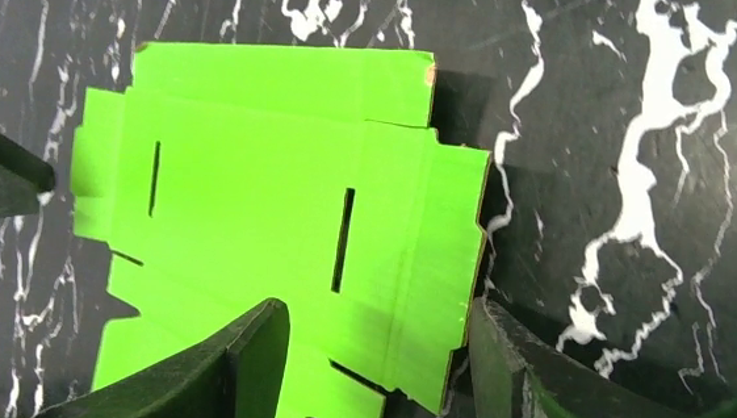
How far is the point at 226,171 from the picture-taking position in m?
0.231

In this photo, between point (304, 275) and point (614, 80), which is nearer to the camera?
point (614, 80)

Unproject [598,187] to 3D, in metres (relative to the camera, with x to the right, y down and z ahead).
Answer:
(0.059, -0.006, 0.144)

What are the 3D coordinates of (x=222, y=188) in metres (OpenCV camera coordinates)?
(-0.058, -0.008, 0.232)

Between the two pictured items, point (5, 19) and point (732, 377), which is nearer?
point (732, 377)

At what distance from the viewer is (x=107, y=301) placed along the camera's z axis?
29.3cm

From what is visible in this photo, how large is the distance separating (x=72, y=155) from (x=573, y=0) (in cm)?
27.8

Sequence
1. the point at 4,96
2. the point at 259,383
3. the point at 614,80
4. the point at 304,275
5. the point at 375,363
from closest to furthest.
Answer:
the point at 259,383 → the point at 614,80 → the point at 375,363 → the point at 304,275 → the point at 4,96

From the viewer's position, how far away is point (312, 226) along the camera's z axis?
0.652ft

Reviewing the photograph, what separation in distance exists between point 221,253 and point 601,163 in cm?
15.1

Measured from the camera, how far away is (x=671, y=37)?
13.5 cm

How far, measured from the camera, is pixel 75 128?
30.6 centimetres

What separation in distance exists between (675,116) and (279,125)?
0.434ft

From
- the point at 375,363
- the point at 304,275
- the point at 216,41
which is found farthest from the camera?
the point at 216,41

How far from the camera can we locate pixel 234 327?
0.393 feet

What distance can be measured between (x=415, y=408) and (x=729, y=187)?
0.107m

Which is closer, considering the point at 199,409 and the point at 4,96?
the point at 199,409

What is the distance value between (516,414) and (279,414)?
14.0 centimetres

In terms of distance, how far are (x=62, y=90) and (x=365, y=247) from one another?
0.799ft

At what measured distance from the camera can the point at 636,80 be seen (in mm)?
140

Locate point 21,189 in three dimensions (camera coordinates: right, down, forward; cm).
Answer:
(-15.1, -0.8, 25.8)

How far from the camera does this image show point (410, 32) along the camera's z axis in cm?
18.5

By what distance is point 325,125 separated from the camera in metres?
0.196
